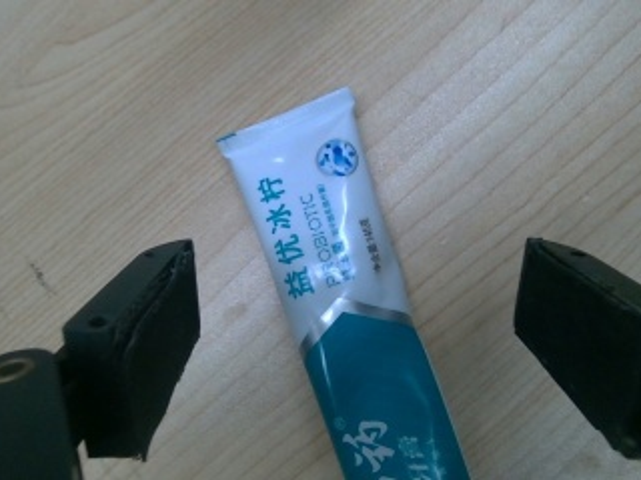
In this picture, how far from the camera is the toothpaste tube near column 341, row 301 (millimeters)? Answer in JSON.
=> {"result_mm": 123}
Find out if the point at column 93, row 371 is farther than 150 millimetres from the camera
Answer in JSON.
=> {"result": false}
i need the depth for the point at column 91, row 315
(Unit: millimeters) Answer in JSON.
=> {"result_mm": 67}
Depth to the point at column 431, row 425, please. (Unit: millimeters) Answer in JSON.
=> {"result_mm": 119}
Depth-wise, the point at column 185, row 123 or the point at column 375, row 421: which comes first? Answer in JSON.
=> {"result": "point at column 375, row 421"}
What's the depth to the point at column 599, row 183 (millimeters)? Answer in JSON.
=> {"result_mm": 132}
